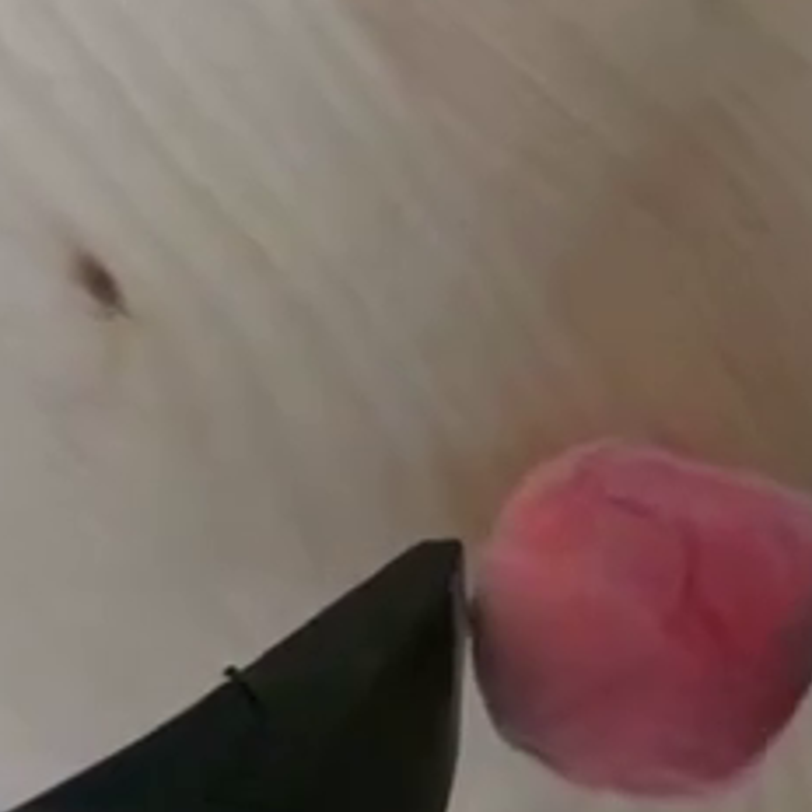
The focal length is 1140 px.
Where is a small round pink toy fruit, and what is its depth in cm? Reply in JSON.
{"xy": [656, 575], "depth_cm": 9.9}
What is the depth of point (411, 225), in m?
0.106
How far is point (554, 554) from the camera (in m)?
0.101
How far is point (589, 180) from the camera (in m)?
0.104
